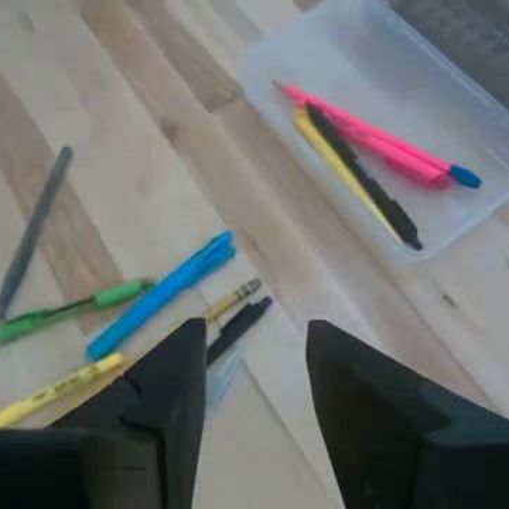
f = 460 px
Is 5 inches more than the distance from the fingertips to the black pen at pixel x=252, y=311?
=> No
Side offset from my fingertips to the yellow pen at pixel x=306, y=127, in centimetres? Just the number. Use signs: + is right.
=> 6.4
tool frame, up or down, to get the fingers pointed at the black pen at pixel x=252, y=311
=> down
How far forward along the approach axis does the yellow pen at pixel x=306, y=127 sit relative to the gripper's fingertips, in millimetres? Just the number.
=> 289
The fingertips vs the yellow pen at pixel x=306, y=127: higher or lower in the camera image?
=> Lower
